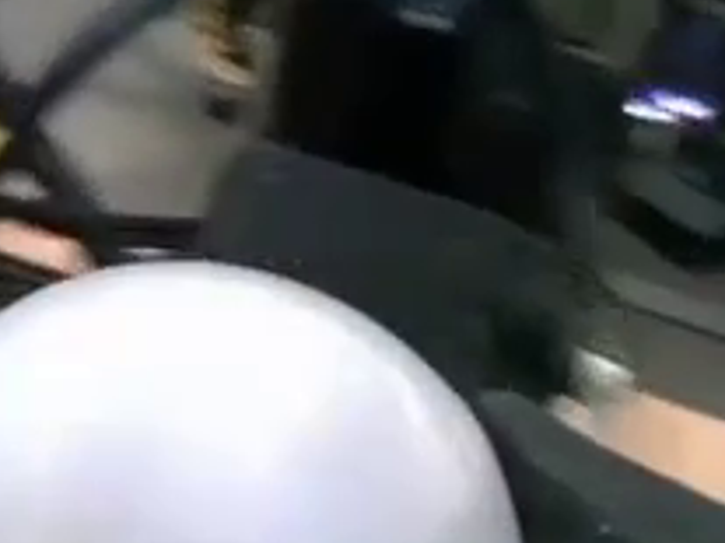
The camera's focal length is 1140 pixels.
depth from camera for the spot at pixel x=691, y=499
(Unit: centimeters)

about 8.9 centimeters

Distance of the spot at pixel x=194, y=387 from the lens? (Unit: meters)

about 0.090 meters

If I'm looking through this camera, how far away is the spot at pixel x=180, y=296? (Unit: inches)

about 3.8 inches

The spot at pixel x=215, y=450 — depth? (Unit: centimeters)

about 8.7 centimeters

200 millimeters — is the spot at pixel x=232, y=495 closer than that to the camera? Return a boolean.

true

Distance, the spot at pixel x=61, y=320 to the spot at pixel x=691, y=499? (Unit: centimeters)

about 5.1 centimeters

